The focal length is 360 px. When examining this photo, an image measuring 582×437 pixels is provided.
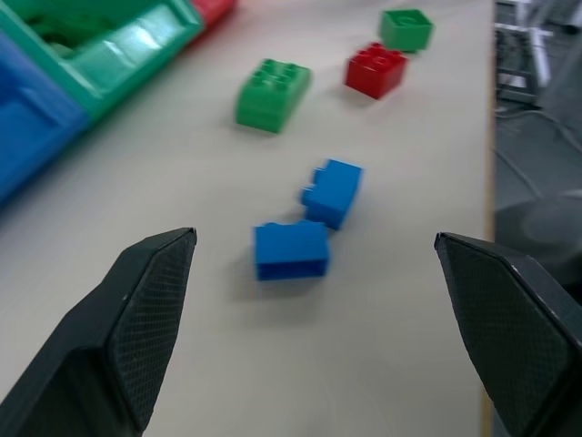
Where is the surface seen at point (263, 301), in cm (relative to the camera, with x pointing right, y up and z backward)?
(-1.2, -3.5, -15.3)

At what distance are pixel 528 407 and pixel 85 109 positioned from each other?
22.0cm

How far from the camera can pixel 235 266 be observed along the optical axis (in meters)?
0.164

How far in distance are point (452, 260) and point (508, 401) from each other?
0.035 metres

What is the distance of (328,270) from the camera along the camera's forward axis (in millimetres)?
163

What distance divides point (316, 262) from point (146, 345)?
3.76 inches

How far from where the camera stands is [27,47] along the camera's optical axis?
6.95 inches

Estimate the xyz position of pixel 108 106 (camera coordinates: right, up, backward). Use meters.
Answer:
(-0.106, 0.066, -0.206)

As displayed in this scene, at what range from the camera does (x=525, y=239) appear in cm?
36.0

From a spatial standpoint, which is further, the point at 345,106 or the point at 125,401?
the point at 345,106

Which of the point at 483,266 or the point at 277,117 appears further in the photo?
the point at 277,117

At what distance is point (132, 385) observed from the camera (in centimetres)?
6.2

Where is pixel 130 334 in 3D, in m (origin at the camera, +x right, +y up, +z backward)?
(-0.028, -0.020, -0.062)

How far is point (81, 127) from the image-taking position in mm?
190

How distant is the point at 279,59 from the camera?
278 millimetres

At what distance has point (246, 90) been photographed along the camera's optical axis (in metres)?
0.224

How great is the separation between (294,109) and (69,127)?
0.429 ft

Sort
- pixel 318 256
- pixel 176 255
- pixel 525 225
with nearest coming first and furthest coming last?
pixel 176 255
pixel 318 256
pixel 525 225

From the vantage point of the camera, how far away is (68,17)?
26.7 centimetres

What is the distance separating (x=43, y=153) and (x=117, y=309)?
0.501 feet

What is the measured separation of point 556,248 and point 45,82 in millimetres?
424

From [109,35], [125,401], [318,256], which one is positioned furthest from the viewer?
[109,35]

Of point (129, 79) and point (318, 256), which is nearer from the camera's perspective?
point (318, 256)
